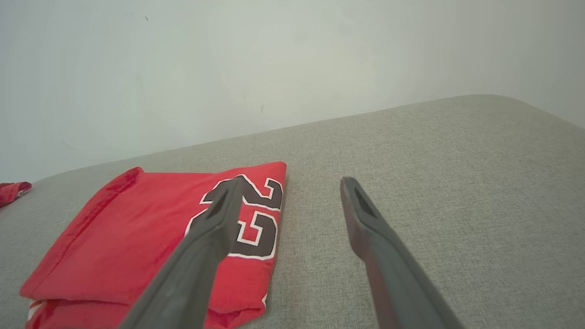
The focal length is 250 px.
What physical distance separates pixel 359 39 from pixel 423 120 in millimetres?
271

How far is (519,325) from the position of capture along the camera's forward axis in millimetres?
125

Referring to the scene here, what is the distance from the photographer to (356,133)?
359mm

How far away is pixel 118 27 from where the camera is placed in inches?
21.63

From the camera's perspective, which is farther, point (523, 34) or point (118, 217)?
point (523, 34)

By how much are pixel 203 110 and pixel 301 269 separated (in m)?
0.54

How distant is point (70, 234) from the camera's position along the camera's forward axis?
242 millimetres

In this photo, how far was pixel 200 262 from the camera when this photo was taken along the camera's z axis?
0.07 meters

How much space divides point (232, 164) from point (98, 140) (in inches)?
22.30

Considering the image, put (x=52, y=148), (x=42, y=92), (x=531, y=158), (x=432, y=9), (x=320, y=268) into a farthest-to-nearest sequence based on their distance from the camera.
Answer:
(x=52, y=148), (x=42, y=92), (x=432, y=9), (x=531, y=158), (x=320, y=268)

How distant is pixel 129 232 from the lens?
22.5 centimetres

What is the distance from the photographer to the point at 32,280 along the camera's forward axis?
207mm

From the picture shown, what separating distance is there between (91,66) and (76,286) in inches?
23.70

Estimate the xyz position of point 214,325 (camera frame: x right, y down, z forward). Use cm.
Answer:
(-5.4, 11.3, 16.4)

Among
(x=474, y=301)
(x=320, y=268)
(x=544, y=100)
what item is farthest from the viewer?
(x=544, y=100)

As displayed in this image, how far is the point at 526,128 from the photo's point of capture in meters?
0.29

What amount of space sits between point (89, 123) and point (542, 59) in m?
1.12

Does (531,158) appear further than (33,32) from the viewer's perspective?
No

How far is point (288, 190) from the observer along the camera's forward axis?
0.27 m

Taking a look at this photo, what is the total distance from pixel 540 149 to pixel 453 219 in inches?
6.14

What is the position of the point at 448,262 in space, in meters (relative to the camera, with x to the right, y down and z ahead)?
(0.111, 0.070, 0.165)

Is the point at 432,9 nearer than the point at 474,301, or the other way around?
the point at 474,301

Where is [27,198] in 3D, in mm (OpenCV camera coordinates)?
(-495, 63, 444)
